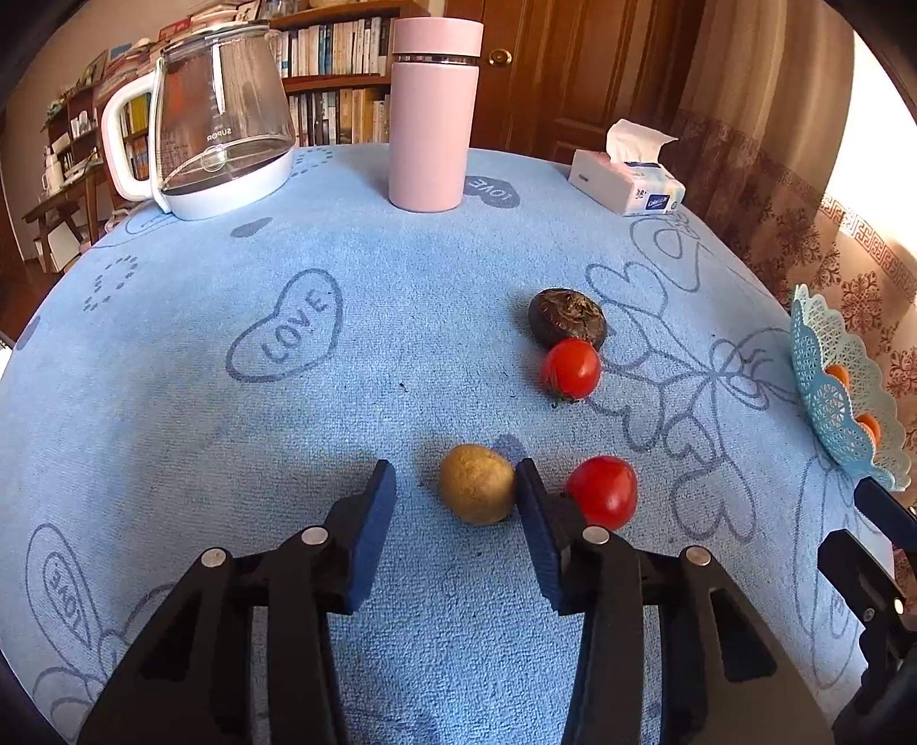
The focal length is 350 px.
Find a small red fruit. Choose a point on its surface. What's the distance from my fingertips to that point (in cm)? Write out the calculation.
Where the fingertips would meet: at (454, 469), depth ~ 13.1 cm
Small red fruit: at (571, 368), depth ~ 14.4 cm
Forward = object depth - fingertip depth = 14.4 - 13.1 = 1.3 cm
Right of the fingertips ~ 5.0 cm
Down from the fingertips ~ -3.9 cm
Total distance = sqrt(forward**2 + right**2 + down**2) = sqrt(1.3**2 + 5.0**2 + (-3.9)**2) = 6.5 cm
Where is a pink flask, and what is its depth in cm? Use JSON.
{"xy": [424, 187], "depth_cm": 24.3}
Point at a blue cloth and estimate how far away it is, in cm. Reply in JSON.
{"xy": [218, 379], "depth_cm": 13.8}
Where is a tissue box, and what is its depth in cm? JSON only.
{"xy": [629, 187], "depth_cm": 28.9}
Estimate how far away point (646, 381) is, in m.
0.170
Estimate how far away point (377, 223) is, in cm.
23.6
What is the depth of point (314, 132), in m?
0.894
